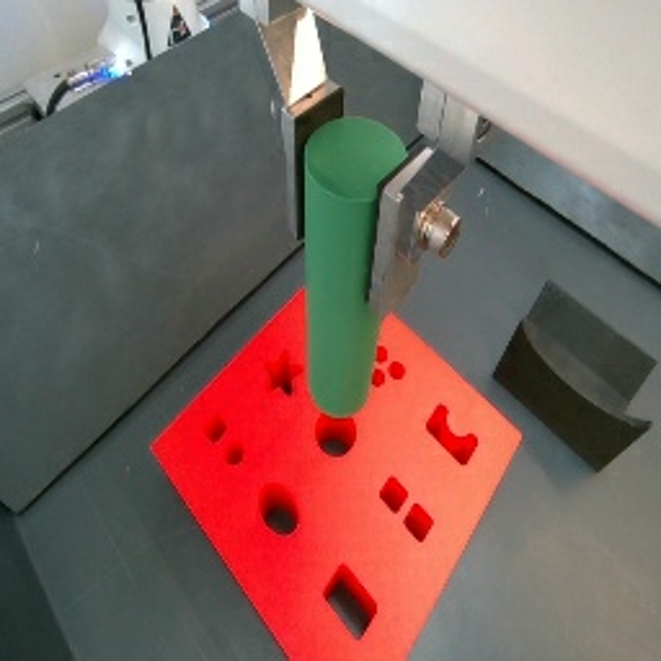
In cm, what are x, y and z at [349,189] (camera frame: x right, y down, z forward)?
(0.8, -3.2, 12.0)

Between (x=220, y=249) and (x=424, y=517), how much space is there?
29.4 cm

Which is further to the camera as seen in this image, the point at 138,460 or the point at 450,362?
the point at 450,362

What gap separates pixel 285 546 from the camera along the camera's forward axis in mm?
309

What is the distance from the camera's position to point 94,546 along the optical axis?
35.3 centimetres

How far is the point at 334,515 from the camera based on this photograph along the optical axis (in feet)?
1.048

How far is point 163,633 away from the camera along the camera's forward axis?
1.066 feet

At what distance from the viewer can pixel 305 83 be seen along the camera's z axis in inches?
5.02

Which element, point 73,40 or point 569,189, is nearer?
point 569,189

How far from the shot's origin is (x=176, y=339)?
426 mm

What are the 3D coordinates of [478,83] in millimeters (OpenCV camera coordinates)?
(26, -32, 68)

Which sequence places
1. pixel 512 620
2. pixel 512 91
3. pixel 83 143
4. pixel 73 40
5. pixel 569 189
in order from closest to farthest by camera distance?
pixel 512 91 → pixel 512 620 → pixel 83 143 → pixel 569 189 → pixel 73 40

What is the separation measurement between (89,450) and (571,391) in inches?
18.13

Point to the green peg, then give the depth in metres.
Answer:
(344, 259), 0.131 metres

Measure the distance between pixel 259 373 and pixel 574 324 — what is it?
344 mm

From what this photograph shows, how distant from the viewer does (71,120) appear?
0.365 meters

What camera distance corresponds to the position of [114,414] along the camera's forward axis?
39.6 cm

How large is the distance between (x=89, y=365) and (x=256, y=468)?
184 millimetres
